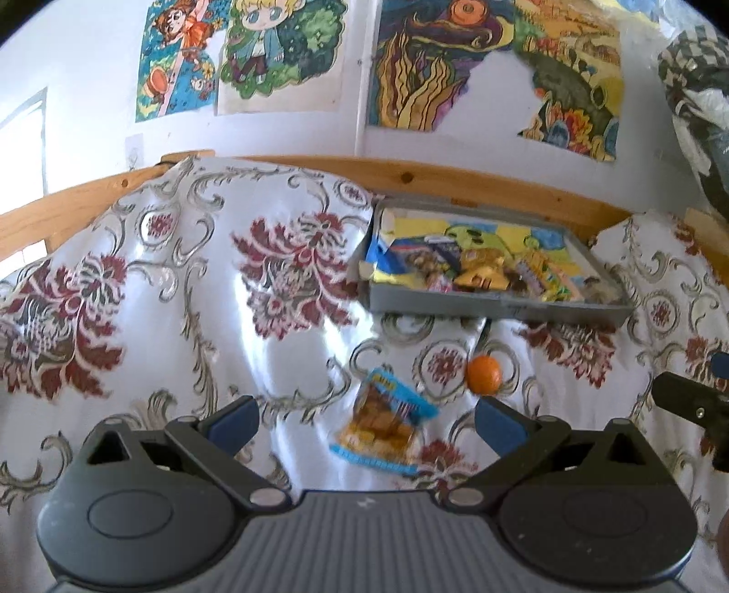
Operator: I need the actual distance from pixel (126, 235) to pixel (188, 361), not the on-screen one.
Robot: 17.5 cm
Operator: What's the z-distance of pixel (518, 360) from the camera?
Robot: 32.3 cm
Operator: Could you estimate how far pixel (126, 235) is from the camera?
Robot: 30.1 cm
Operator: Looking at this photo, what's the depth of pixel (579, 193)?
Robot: 56.7 cm
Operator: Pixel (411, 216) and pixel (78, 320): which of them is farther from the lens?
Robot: pixel (411, 216)
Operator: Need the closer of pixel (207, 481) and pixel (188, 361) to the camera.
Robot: pixel (207, 481)
